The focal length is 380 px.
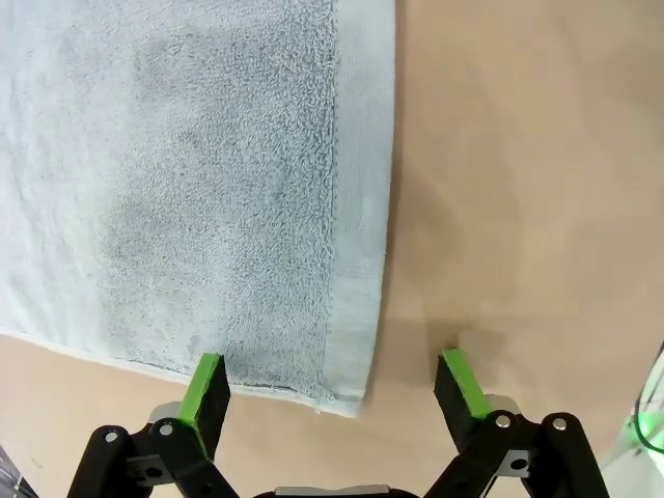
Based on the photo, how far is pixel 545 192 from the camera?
112 mm

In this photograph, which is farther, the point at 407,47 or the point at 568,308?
the point at 568,308

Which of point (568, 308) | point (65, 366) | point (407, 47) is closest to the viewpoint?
point (407, 47)

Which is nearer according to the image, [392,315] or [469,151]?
[469,151]

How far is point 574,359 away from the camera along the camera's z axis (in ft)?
0.430

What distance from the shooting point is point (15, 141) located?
0.139 m

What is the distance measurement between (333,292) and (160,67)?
0.350 ft

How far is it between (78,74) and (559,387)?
0.249 metres

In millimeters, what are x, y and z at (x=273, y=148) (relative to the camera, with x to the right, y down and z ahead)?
(-19, -36, 123)

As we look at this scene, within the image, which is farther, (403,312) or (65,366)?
(65,366)

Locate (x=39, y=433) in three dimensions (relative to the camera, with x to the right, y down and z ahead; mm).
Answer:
(-268, 163, 244)

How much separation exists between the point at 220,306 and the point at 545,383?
141 millimetres

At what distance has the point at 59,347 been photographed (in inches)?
7.22

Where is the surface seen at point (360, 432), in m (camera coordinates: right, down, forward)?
(0.014, 0.082, 0.162)

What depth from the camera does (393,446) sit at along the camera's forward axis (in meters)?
0.162

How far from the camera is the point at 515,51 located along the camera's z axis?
98 millimetres

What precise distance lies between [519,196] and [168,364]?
168 mm

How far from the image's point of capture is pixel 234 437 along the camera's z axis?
0.179 meters

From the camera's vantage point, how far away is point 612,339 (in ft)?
0.410

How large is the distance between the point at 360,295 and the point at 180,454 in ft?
0.269

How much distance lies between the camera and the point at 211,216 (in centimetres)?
13.6

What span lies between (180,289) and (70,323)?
8.8 centimetres

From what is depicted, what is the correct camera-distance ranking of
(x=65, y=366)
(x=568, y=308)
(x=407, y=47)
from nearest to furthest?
(x=407, y=47) → (x=568, y=308) → (x=65, y=366)
